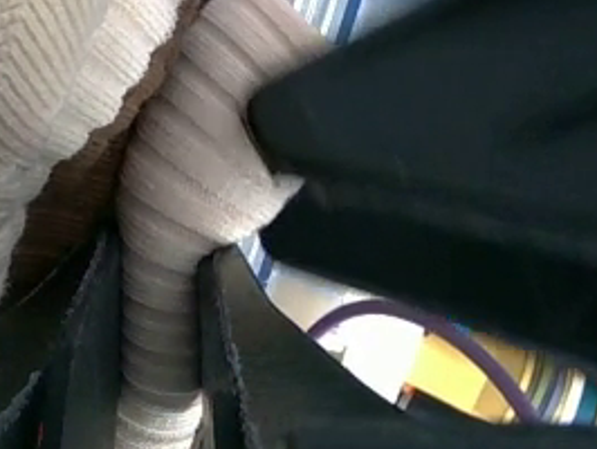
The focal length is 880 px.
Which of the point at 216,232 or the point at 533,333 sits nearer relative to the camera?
the point at 216,232

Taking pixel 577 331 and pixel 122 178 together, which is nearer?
pixel 122 178

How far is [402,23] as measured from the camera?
12.5 cm

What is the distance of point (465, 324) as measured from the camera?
0.544 ft

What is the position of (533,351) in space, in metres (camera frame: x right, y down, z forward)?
(0.041, 0.022, 0.166)

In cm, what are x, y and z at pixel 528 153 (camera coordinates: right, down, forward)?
(3.0, -0.9, 11.8)

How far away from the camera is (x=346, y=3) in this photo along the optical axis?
0.953 ft

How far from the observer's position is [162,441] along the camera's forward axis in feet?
0.485

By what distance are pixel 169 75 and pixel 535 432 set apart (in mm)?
102

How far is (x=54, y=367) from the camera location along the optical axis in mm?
85

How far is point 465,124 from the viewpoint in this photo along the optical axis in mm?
120

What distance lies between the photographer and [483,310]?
0.165 metres

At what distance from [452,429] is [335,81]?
3.64 inches

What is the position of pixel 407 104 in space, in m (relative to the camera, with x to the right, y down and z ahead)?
(0.015, -0.017, 0.121)

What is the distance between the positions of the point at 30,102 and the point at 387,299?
0.094 metres

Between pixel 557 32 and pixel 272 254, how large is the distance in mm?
68

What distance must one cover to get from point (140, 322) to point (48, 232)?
2.1 cm

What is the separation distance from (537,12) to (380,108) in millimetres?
26

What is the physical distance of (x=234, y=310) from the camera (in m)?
0.104

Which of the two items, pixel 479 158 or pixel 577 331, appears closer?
pixel 479 158

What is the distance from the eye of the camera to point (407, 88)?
0.400ft
